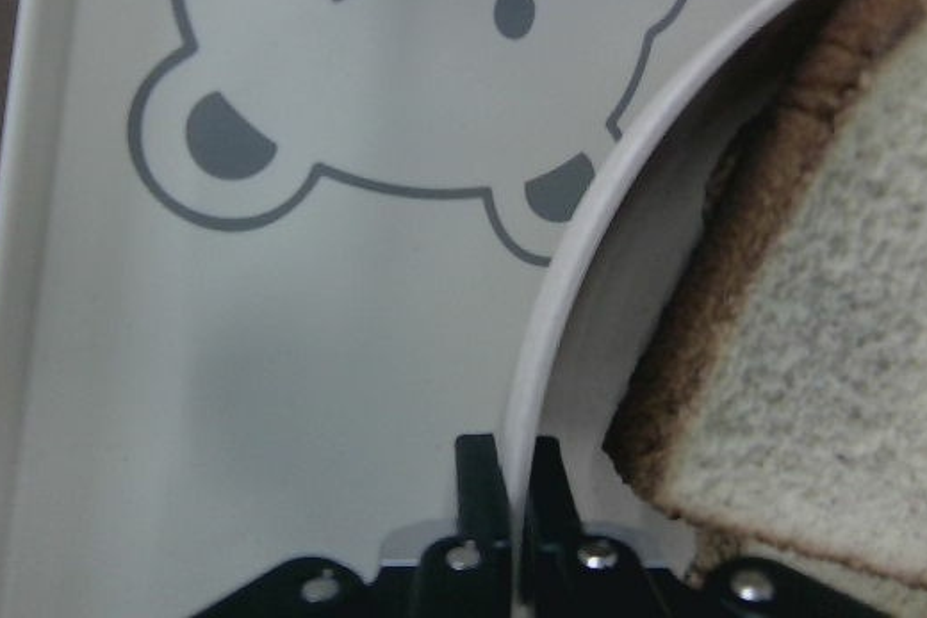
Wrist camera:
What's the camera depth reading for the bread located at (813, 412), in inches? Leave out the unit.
5.6
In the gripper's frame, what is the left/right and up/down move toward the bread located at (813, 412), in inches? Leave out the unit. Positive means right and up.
(2.1, 0.8)
